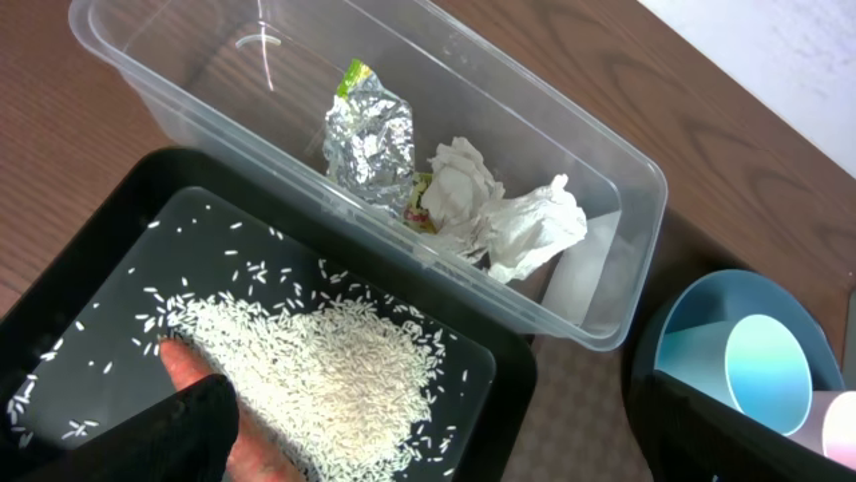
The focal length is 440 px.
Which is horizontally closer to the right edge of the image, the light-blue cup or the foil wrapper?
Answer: the light-blue cup
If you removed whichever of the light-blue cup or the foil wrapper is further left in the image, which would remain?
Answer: the light-blue cup
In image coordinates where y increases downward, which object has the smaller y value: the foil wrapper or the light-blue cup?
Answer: the foil wrapper
